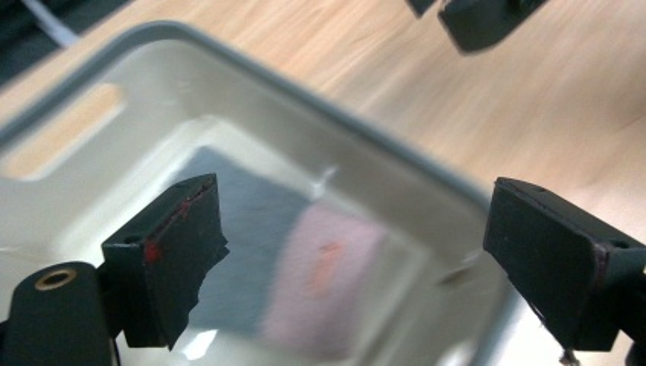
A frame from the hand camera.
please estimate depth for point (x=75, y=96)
20.3 centimeters
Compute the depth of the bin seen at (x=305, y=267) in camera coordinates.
22.1 centimeters
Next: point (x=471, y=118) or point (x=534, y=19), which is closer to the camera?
point (x=471, y=118)
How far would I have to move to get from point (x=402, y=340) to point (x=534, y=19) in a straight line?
31.3 centimeters
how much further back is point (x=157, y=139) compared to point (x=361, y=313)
6.4 centimeters
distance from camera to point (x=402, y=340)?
19.8 centimeters
